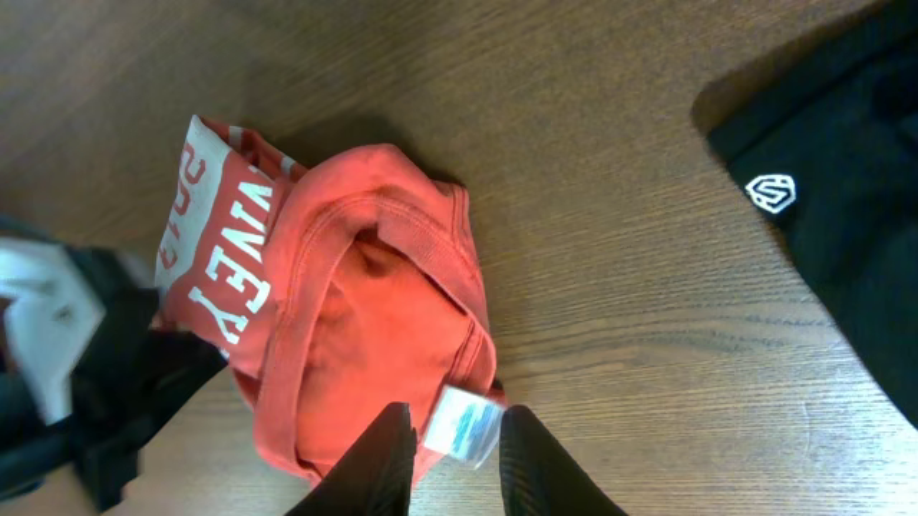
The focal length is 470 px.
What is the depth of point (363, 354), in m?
0.227
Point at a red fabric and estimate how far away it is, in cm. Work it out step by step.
Pixel: (362, 334)
Endpoints: (304, 476), (350, 151)
Span in pixels = sqrt((350 - 304)**2 + (476 - 151)**2) = 328 px
Actual span ~ 16.5 cm
Depth = focal length * actual span / span in pixels = 470 * 16.5 / 328 = 23.6 cm
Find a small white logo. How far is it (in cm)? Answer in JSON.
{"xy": [772, 188], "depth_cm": 18.2}
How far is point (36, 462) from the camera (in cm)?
21.6
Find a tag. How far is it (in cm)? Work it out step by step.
Pixel: (464, 430)
Endpoints: (454, 456), (478, 396)
Span in pixels = sqrt((478 - 454)**2 + (456 - 396)**2) = 65 px
Actual span ~ 3.4 cm
Depth = focal length * actual span / span in pixels = 470 * 3.4 / 65 = 24.6 cm
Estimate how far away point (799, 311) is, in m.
0.201
